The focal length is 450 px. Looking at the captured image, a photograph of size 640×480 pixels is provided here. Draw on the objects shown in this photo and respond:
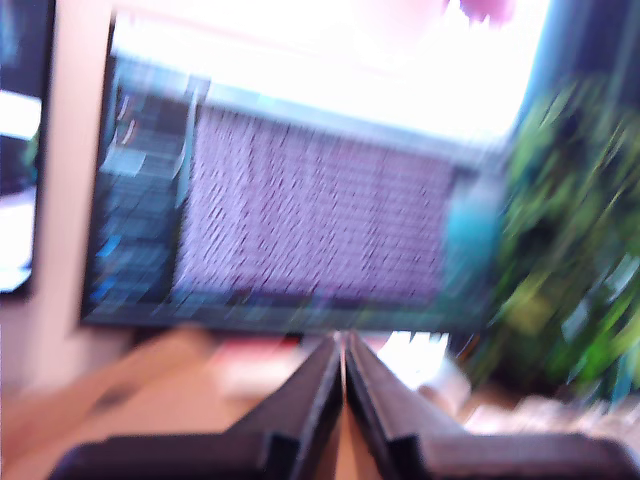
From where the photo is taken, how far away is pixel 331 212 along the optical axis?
0.568 meters

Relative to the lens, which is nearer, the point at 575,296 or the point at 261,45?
the point at 261,45

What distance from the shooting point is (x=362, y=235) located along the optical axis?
1.919ft

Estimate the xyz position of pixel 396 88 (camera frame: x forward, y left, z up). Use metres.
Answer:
(0.600, -0.086, 0.214)

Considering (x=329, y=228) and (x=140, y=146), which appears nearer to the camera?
(x=140, y=146)

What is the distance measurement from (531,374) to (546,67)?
0.500 m

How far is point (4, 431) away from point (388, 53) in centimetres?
59.6

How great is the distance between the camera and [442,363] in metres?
0.781

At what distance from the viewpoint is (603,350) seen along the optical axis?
737 millimetres

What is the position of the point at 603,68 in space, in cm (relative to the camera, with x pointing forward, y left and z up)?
(70.1, -42.0, 28.0)

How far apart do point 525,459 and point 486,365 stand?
78.3 cm

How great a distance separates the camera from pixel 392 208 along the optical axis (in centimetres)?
59.9

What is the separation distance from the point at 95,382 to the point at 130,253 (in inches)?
5.32

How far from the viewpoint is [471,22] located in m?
0.653

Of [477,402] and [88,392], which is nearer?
[88,392]

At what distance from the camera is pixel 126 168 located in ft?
1.590

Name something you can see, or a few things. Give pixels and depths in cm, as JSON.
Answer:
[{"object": "wide monitor", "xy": [301, 200], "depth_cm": 55.3}]

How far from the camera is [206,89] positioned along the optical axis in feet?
1.671
